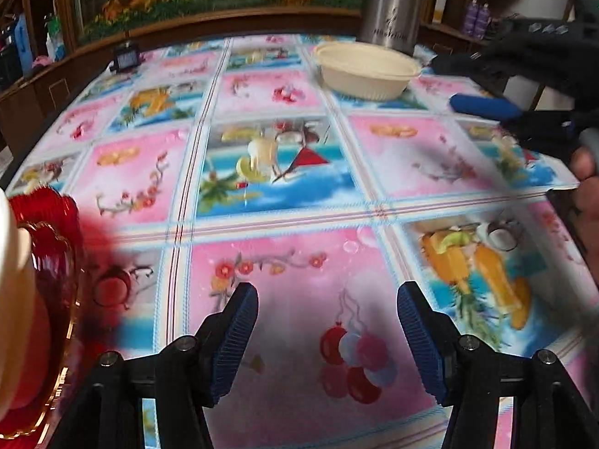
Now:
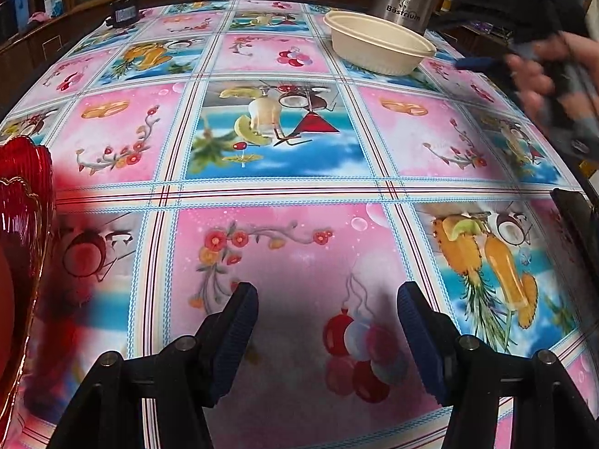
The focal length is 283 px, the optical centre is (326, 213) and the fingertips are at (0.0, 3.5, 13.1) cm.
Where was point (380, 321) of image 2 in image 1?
[371, 331]
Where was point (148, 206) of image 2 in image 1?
[165, 243]
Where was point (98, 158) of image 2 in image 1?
[117, 203]
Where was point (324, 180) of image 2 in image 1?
[318, 210]
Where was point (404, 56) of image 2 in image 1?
[390, 81]
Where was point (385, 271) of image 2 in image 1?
[375, 287]
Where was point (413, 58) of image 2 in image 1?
[399, 82]
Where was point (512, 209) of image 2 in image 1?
[503, 216]
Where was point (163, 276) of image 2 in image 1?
[181, 303]
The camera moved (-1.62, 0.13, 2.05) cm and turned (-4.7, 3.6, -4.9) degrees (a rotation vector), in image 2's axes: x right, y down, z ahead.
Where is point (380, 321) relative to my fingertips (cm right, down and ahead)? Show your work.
Match in image 1: (371, 331)
Lens distortion: small
Without the rotation = (371, 331) rotated by (4.7, -3.6, 4.9) degrees = (343, 306)
Parallax in x = 343 - 380 = -37 px
Pixels from centre = 343 - 326 = 17 px
Depth = (focal length · move right - pixels from centre · move ahead) / parallax = (283 · (-1.62) - 17 · 2.05) / (-37) = (-458.46 - 34.85) / (-37) = -493.31 / (-37) = 13.3 cm
Right of the camera ≈ 2.7 cm
Down from the camera ≈ 5.4 cm
Offset = (right, down, depth) - fingertips = (2.7, 5.4, 13.3) - (0.0, 3.5, 13.1) = (2.7, 1.9, 0.2) cm
Is that point where the fingertips would close? no
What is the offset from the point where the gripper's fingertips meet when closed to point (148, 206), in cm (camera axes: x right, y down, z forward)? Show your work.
Match in image 1: (165, 243)
Lens distortion: too large to triangulate
Depth by eye ≈ 14.2 cm
Right of the camera ≈ -10.4 cm
Down from the camera ≈ -0.4 cm
Offset = (right, down, depth) - fingertips = (-10.4, -0.4, 14.2) - (0.0, 3.5, 13.1) = (-10.4, -3.9, 1.1) cm
Is that point where the fingertips would close? no
